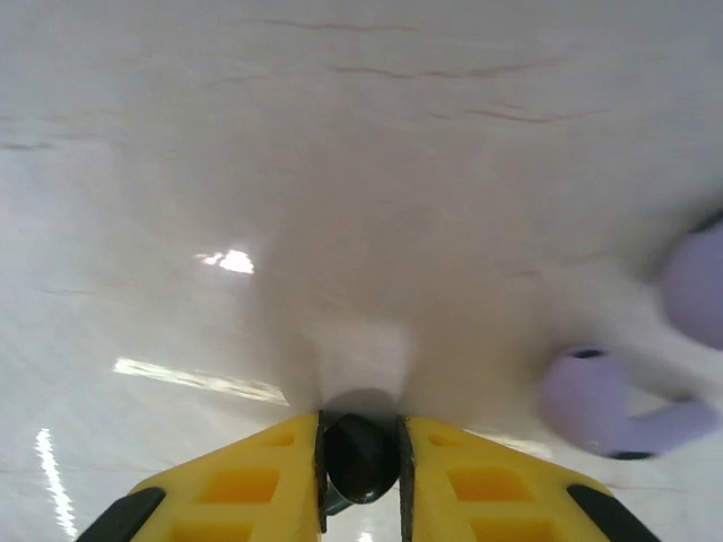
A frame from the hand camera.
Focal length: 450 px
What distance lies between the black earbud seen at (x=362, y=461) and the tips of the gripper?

0.7 cm

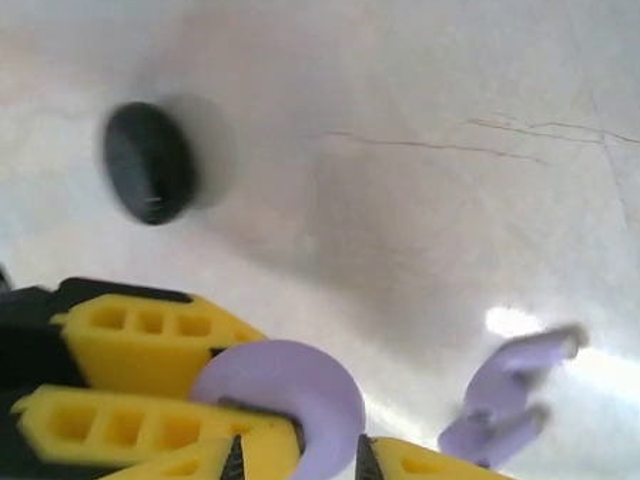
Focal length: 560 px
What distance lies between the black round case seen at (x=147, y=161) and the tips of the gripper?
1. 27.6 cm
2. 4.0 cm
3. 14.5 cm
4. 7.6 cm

3

